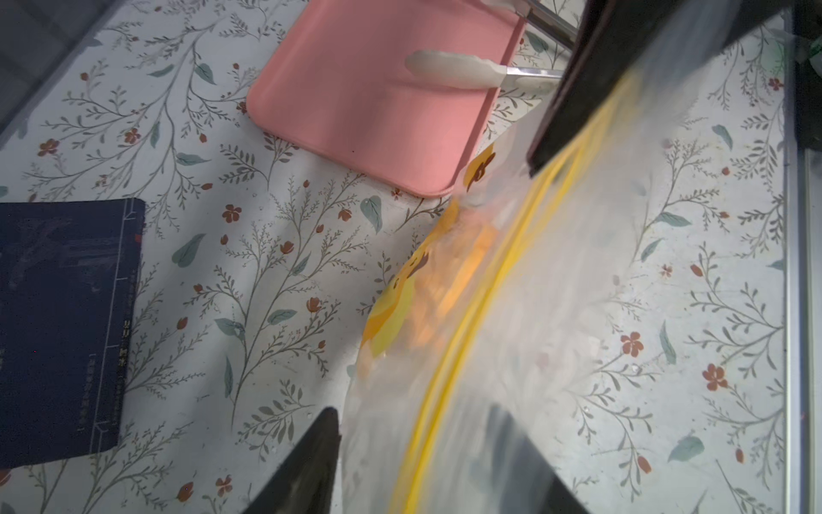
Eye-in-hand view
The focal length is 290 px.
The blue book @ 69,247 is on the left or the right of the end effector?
left
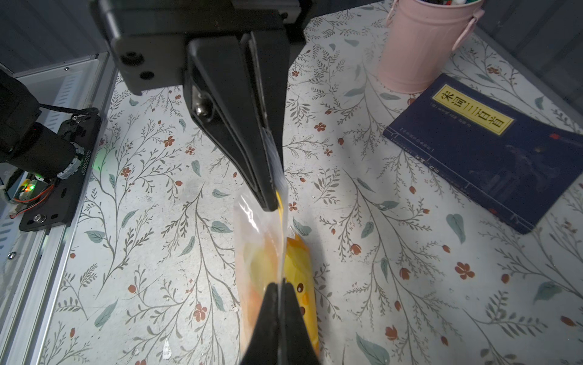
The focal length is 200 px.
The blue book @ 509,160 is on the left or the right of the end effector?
right
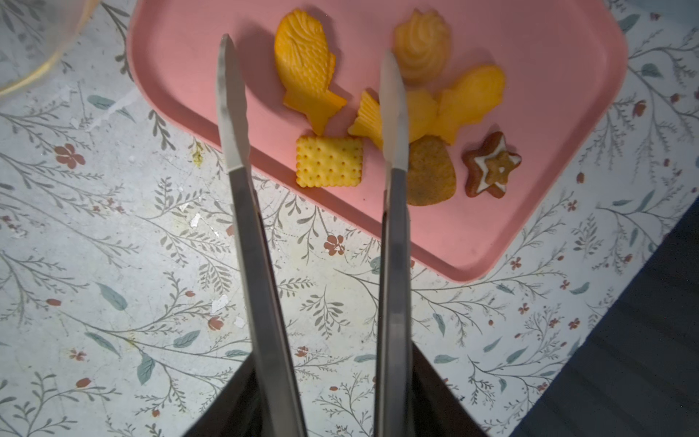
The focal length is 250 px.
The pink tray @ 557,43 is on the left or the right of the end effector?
right
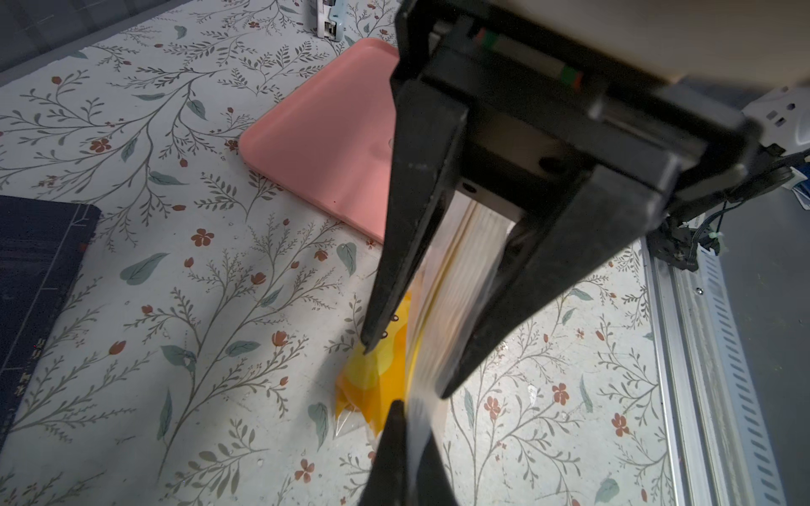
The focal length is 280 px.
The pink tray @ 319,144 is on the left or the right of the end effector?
left
